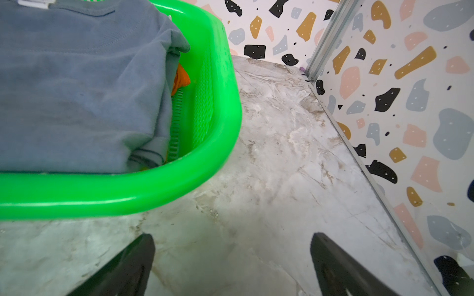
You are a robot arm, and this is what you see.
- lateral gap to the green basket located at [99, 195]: left 52 mm
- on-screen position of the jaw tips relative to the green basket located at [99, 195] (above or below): below
